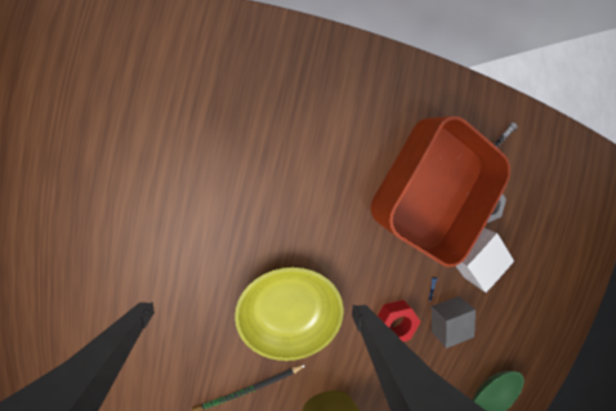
(1) Identify whether the pencil is left or right of the gripper in the image.
[A] right
[B] left
Solution: B
(2) Tell me the sideways distance I'd have to cover to line up with the bolt located at column 505, row 134.
[A] 9.9 inches to the left
[B] 9.9 inches to the right
Solution: B
(3) Does the cube located at column 486, row 260 lie left or right of the jaws?
[A] left
[B] right
Solution: B
(4) Sideways and up-down adjustment to point the claw at the tray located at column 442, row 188?
[A] 6.9 inches to the left, then 0.9 inches down
[B] 6.9 inches to the left, then 0.9 inches up
[C] 6.9 inches to the right, then 0.9 inches up
[D] 6.9 inches to the right, then 0.9 inches down
Solution: C
(5) Must the jaws be moved left so they line up with the nut located at column 405, row 325?
[A] No
[B] Yes
Solution: A
